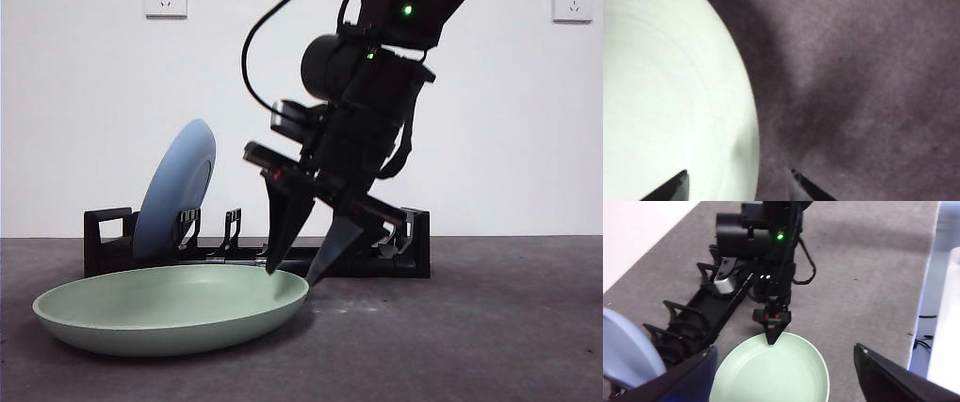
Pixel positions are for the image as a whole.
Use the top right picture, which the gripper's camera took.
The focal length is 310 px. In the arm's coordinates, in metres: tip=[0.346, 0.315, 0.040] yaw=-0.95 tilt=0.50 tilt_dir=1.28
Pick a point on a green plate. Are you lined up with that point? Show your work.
Green plate: pixel (619, 105)
Where the gripper would land: (746, 175)
Offset right in the image ≈ -0.082 m
Offset up in the image ≈ 0.034 m
Image right, in the arm's axes = (cos(yaw), sin(yaw)) = (cos(-0.95), sin(-0.95)) = (0.582, -0.813)
Image up, in the arm's axes = (-sin(yaw), cos(yaw)) = (0.813, 0.582)
Move = offset right · image right + offset up · image up = -0.082 · (0.582, -0.813) + 0.034 · (0.813, 0.582) = (-0.020, 0.086) m
Target = tip + move = (0.346, 0.315) + (-0.020, 0.086) = (0.326, 0.401) m
Length of the move = √((-0.020)² + 0.086²) = 0.088 m
Lined up (within 0.02 m)? 0.088 ≥ 0.02, so no
